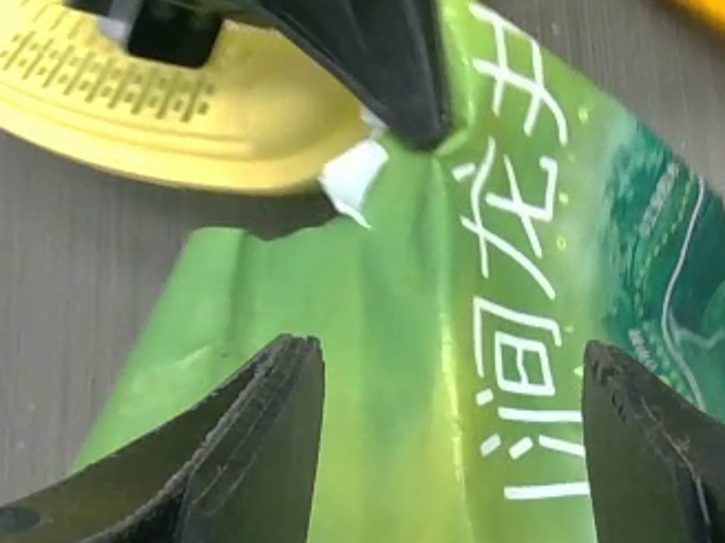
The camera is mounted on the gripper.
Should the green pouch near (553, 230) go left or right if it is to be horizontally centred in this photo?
left
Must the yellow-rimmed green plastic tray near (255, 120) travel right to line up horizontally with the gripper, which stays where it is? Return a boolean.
True
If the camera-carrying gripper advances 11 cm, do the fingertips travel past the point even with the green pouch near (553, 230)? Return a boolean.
True
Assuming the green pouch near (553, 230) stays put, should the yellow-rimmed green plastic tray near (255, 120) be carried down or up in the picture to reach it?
down
